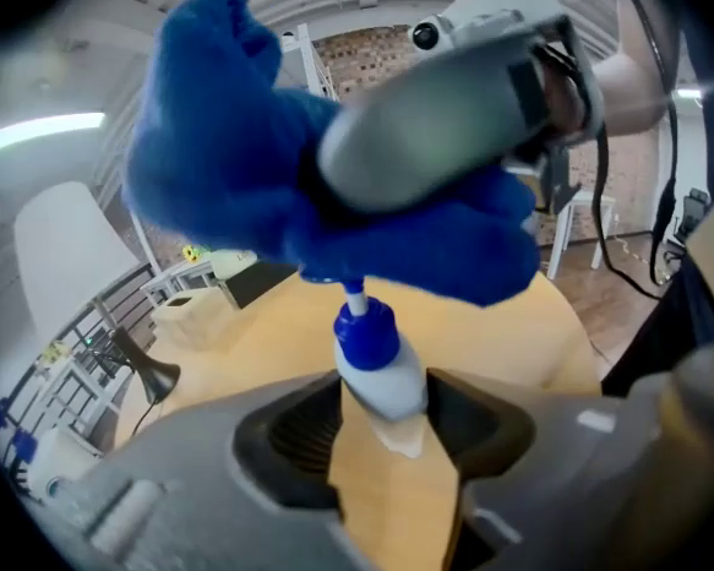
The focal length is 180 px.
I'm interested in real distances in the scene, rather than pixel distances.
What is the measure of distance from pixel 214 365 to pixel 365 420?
0.902 feet

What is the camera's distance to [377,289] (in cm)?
35.0

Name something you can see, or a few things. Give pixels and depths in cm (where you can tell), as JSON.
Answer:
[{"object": "blue pump collar", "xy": [369, 338], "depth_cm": 6.0}, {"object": "fluffy blue cloth", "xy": [248, 179]}]

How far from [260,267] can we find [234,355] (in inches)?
9.13

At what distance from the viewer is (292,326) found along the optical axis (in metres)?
0.317

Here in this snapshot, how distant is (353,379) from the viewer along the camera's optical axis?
6.7 centimetres

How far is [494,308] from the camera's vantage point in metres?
0.230

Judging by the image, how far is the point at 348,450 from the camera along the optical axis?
136 mm

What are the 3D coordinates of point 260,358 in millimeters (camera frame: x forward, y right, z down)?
(265, -152, 113)

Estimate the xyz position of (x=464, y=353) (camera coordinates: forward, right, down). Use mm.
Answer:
(188, 124, 81)

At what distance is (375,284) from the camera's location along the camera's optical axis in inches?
14.46

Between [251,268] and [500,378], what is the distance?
509 millimetres

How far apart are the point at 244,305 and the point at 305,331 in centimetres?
22.5

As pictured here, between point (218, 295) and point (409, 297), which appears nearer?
point (409, 297)

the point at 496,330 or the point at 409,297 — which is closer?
the point at 496,330

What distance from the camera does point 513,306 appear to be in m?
0.218

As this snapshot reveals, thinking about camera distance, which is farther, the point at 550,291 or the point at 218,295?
the point at 218,295

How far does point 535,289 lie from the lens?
22.7cm
